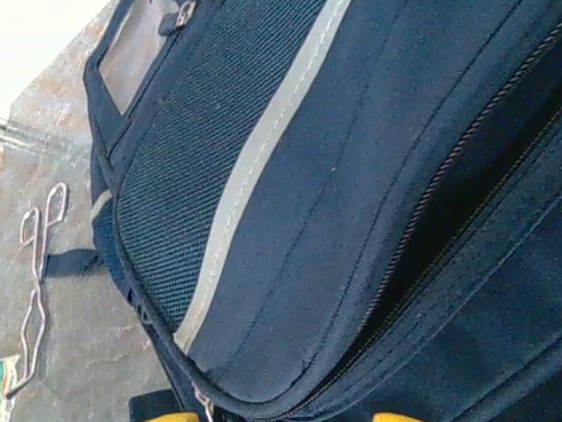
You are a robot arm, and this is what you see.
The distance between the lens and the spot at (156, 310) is 21.7cm.
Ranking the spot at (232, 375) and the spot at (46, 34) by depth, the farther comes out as the spot at (46, 34).
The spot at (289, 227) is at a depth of 15.7cm.
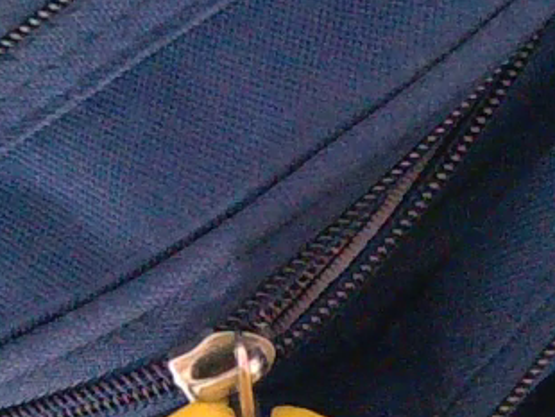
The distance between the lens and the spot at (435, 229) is 11.4cm.
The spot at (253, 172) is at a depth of 9.9cm.
